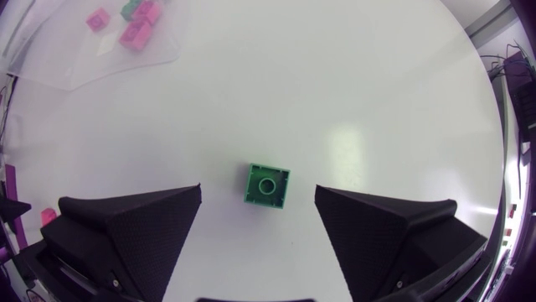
> To carry something from the pink brick at <138, 32> over to the small green hard-plastic duplo brick at <269, 177>, which direction in the camera image does the arm travel, right or left?
Right
> Scanning the image from left to right, is the pink brick at <138, 32> passed before the small green hard-plastic duplo brick at <269, 177>?
Yes
> Suppose the gripper picks items starting from the bottom of the frame and working up. Which of the small green hard-plastic duplo brick at <269, 177> or the pink brick at <138, 32> does it pick second?
The pink brick
> If the items were numbered upward starting from the bottom of the picture, which of the small green hard-plastic duplo brick at <269, 177> or the pink brick at <138, 32> gets the larger number?
The pink brick
